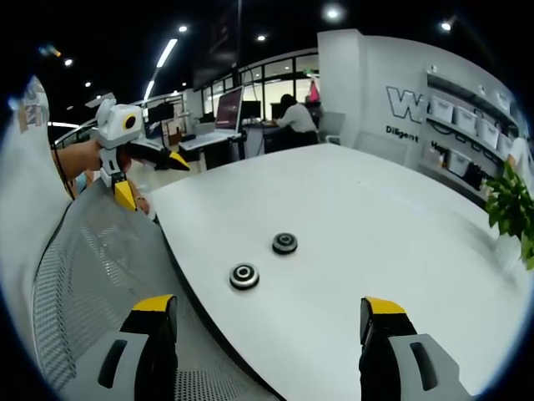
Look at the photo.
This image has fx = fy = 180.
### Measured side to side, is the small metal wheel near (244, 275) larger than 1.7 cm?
yes

